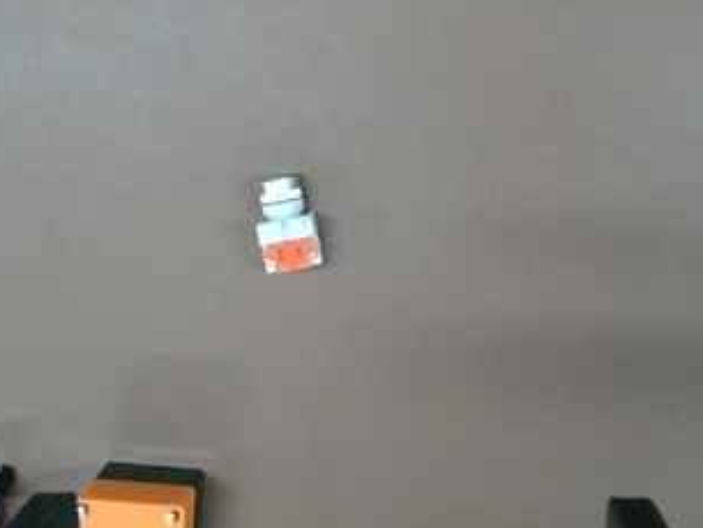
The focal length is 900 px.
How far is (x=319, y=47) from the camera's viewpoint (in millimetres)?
593

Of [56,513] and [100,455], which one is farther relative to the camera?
[100,455]

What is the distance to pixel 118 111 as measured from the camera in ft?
1.986

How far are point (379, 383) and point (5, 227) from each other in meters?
0.278

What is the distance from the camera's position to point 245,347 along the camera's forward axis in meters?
0.629

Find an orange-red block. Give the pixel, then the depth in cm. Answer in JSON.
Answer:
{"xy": [282, 227], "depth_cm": 58.6}

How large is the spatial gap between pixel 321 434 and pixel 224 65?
0.263m

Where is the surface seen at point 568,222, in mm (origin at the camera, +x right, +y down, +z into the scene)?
(149, -29, 605)

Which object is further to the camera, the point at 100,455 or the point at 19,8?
the point at 100,455

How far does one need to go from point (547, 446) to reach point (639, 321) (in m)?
0.109

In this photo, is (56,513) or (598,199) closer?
(56,513)

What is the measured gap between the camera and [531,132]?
0.596 metres

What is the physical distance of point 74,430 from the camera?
2.113 ft

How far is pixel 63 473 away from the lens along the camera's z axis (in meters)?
0.650

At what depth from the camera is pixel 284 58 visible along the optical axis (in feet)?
1.953

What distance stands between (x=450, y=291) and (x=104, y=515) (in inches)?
10.54

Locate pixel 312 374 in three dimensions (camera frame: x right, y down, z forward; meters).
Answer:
(-0.027, 0.076, 0.630)

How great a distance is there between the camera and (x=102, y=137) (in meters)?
0.609
